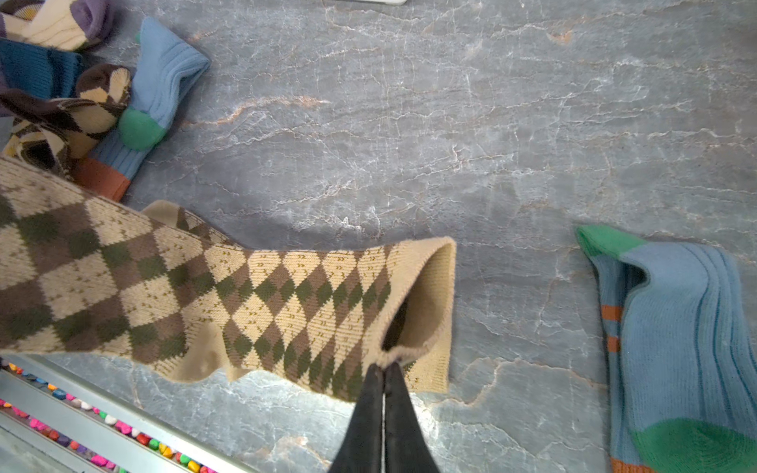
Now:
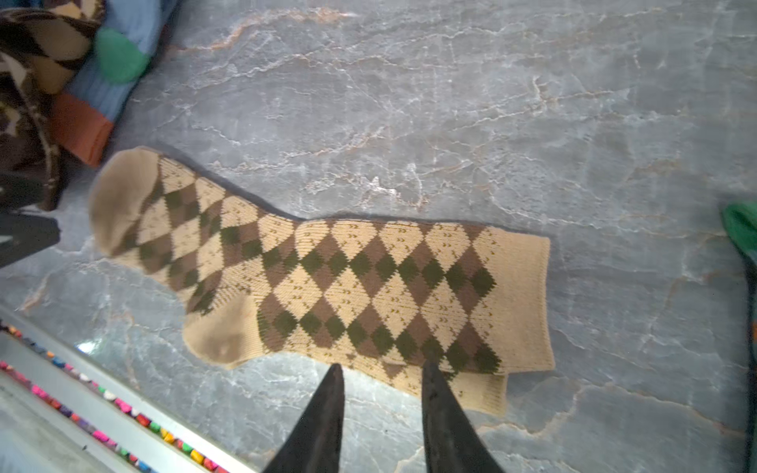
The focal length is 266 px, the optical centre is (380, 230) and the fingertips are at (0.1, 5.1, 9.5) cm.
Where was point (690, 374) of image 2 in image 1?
[568, 346]
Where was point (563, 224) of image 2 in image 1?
[478, 245]
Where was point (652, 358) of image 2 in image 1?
[543, 337]
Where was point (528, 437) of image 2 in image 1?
[465, 407]
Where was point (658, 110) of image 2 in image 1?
[532, 167]
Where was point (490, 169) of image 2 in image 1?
[427, 209]
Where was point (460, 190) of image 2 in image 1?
[407, 224]
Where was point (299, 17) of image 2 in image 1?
[286, 102]
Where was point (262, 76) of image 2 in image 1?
[258, 144]
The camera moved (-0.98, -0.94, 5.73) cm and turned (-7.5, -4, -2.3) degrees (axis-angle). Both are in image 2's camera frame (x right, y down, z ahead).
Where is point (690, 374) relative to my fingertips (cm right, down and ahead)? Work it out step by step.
Same point in image 1: (568, 346)
Lens distortion: small
Without the rotation = (568, 346) rotated by (7.5, 4, 2.3) degrees = (583, 319)
Shift in x = 583 - 690 = -107 px
Pixels from centre = 583 - 380 = 203 px
Depth = (focal length · move right - pixels from centre · move ahead) / shift = (266 · (-0.98) - 203 · 5.73) / (-107) = (-260.68 - 1163.19) / (-107) = -1423.87 / (-107) = 13.3 cm
Right of the camera ≈ 15.6 cm
Down from the camera ≈ 6.8 cm
From the fingertips = (right, down, depth) - fingertips = (15.6, 6.8, 13.3) - (0.1, 5.1, 9.5) = (15.5, 1.7, 3.8) cm
Would the fingertips close on that exact spot? no
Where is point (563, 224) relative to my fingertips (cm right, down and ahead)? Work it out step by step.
Same point in image 1: (478, 245)
Lens distortion: small
Without the rotation = (478, 245) rotated by (7.5, 4, 2.3) degrees = (500, 214)
Shift in x = 500 - 563 = -63 px
Pixels from centre = 500 - 380 = 120 px
Depth = (focal length · move right - pixels from centre · move ahead) / shift = (266 · (-0.98) - 120 · 5.73) / (-63) = (-260.68 - 687.6) / (-63) = -948.28 / (-63) = 15.1 cm
Right of the camera = (x - centre x) · depth / focal length = (563 - 380) · 15.1 / 266 = 10.4 cm
Down from the camera = (y - centre y) · depth / focal length = (224 - 230) · 15.1 / 266 = -0.3 cm
From the fingertips = (right, down, depth) - fingertips = (10.4, -0.3, 15.1) - (0.1, 5.1, 9.5) = (10.3, -5.4, 5.6) cm
Would the fingertips close on that exact spot? no
